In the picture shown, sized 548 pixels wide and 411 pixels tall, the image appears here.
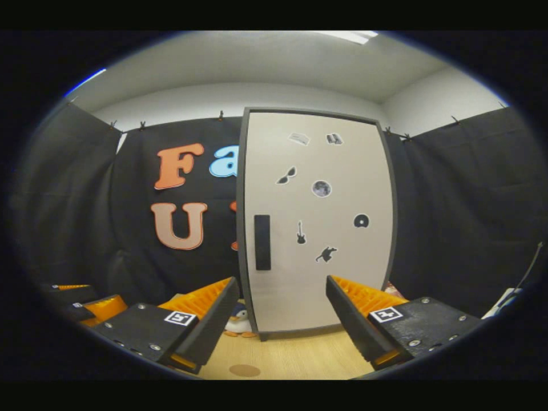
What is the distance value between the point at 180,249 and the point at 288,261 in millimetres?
774

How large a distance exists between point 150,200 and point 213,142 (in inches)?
21.20

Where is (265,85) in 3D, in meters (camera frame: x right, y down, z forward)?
(-0.111, -1.553, 1.654)

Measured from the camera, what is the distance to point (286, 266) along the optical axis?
39.5cm

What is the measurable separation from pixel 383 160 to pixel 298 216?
30.9 centimetres

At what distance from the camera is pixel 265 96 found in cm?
163.1

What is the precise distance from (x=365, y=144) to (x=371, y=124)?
4.27 inches

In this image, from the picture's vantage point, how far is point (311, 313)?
1.317 feet

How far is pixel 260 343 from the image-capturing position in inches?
18.78

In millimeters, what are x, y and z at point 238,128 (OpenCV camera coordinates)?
(-222, -538, 1016)

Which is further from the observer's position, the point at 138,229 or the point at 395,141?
the point at 395,141

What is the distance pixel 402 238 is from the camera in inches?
41.61

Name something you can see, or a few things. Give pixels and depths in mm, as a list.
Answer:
- handle (262, 241): 379 mm

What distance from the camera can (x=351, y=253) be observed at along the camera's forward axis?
40.6 centimetres

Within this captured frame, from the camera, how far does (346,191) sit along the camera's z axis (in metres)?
0.42

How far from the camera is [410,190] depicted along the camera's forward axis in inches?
43.34

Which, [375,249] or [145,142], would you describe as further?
[145,142]

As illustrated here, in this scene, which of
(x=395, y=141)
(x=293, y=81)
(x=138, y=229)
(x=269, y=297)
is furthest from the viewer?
(x=293, y=81)
